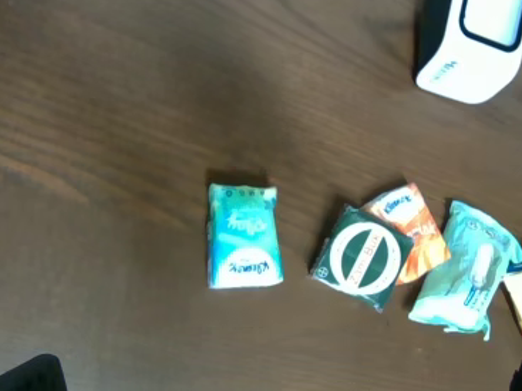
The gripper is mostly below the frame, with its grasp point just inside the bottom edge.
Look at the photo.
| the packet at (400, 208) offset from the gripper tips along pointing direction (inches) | 11.1 |
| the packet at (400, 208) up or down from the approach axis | down |
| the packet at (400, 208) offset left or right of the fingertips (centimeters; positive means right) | 9.6 |
